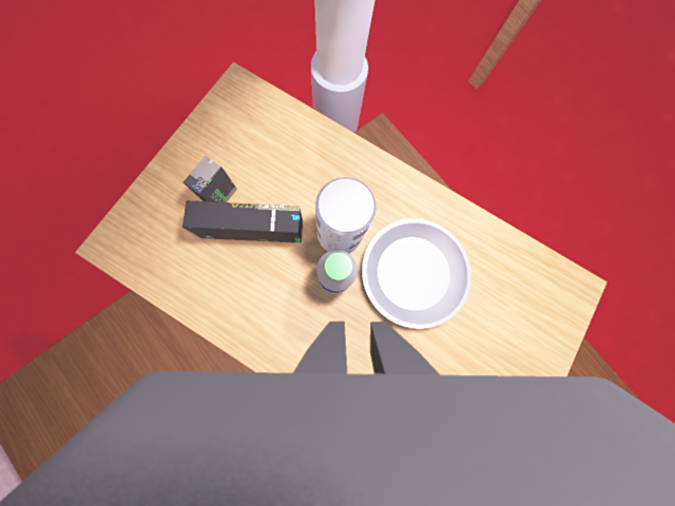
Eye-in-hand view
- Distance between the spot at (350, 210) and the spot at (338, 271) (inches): 3 in
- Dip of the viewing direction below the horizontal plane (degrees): 79 degrees
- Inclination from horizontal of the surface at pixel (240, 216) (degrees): 0 degrees
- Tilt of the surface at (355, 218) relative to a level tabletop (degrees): 0 degrees
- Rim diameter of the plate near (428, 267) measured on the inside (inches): 6 in
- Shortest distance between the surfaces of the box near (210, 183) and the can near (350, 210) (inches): 5 in
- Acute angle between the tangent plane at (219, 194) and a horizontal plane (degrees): 90 degrees
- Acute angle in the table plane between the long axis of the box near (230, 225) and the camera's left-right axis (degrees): 2 degrees
